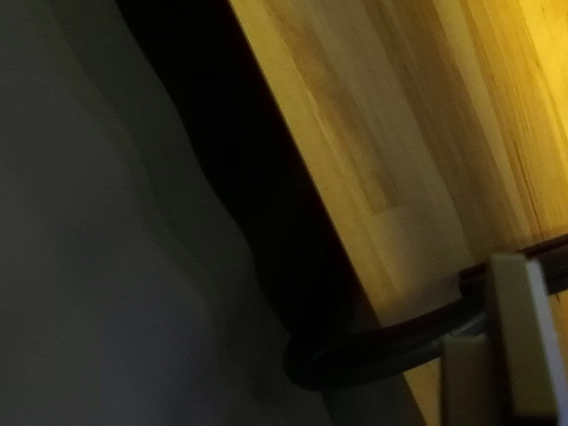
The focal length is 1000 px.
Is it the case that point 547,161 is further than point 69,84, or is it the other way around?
point 69,84

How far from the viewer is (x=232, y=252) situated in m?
0.60

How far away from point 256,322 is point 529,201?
199 mm

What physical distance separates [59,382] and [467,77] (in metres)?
0.23

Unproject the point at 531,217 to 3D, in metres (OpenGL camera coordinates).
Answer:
(0.119, -0.002, -0.467)

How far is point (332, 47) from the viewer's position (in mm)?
457

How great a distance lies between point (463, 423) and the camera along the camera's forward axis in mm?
115

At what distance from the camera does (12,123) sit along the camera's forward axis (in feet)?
1.59

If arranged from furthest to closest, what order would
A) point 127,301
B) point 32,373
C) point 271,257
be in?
point 271,257 > point 127,301 > point 32,373

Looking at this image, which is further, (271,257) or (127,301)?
(271,257)

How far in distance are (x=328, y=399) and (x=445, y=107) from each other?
0.21m

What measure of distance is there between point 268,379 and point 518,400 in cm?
48.2

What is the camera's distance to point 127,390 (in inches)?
19.04

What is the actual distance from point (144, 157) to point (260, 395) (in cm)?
14.9

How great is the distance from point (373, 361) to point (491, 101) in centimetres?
13.9

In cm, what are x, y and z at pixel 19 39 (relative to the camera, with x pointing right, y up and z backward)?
(-12.6, 8.2, -50.9)

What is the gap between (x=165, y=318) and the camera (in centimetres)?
52.6

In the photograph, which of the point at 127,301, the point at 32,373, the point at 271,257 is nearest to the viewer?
the point at 32,373

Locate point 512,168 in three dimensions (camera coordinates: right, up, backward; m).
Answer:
(0.108, 0.021, -0.460)

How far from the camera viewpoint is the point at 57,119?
0.51 m

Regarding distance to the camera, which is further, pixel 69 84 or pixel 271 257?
pixel 271 257

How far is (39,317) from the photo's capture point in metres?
0.46

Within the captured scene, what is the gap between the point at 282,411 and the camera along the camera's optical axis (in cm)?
58.0
